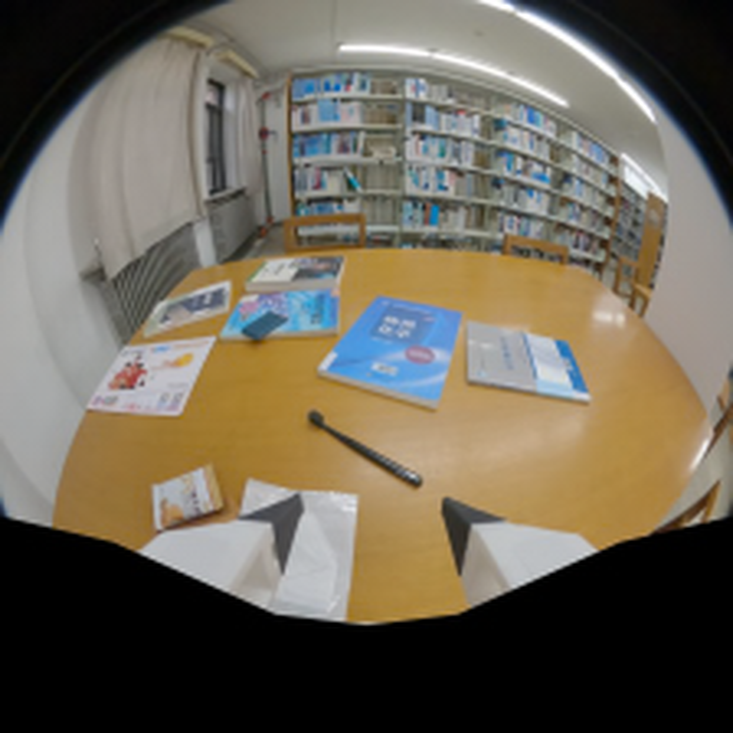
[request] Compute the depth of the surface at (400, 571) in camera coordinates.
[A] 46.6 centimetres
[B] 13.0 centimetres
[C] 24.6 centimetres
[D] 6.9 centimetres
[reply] [C] 24.6 centimetres
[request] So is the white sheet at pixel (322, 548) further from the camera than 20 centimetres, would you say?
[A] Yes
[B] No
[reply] [A] Yes
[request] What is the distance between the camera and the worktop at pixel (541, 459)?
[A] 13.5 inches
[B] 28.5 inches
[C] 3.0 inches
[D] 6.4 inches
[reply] [A] 13.5 inches
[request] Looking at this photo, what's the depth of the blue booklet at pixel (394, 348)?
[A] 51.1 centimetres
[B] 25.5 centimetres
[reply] [A] 51.1 centimetres
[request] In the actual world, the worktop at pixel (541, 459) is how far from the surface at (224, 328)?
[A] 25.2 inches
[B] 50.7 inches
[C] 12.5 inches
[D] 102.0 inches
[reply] [A] 25.2 inches
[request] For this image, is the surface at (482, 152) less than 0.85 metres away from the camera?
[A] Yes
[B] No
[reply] [B] No
